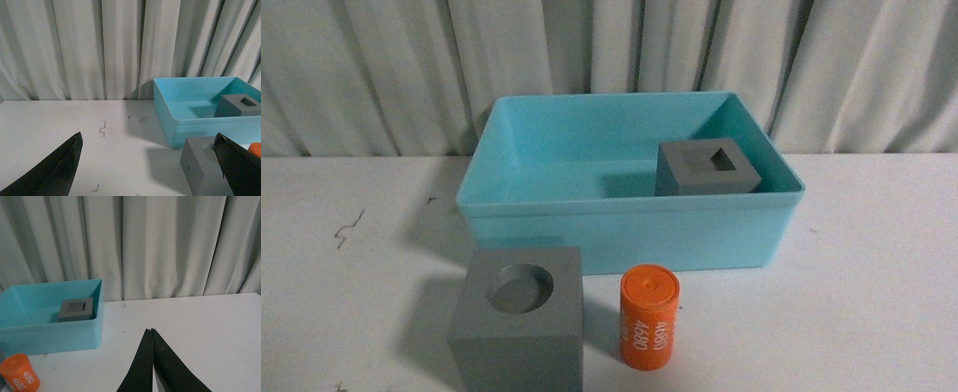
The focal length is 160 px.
> left or right of the jaws: the round-recess cube at 200,163
right
> Where does the round-recess cube at 200,163 lie vertically with respect to the gripper's line of approach, according to the wrist camera?
down 7 inches
> how far is the round-recess cube at 200,163 in front of gripper along the direction its pointing
5 inches
